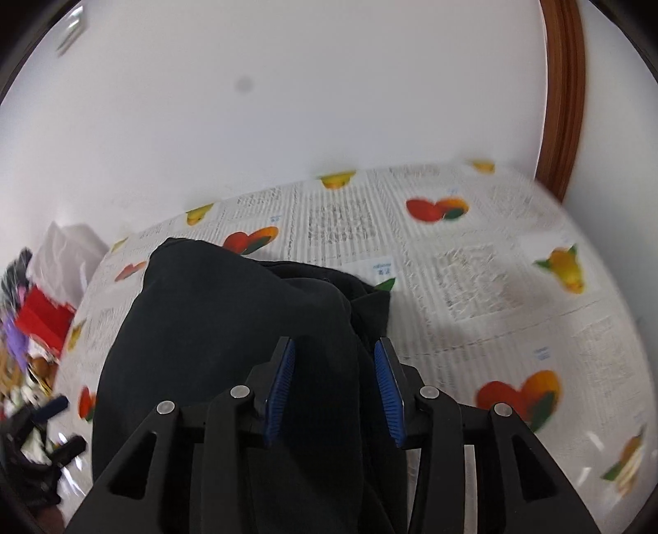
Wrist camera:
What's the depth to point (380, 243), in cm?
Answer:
28.7 centimetres.
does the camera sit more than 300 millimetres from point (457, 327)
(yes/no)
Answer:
No.
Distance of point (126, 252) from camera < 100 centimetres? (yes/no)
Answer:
Yes.
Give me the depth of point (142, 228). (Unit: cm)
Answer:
45.0 centimetres.
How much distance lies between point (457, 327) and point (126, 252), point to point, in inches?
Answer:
23.9 inches.
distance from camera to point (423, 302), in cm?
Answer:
22.9 centimetres.
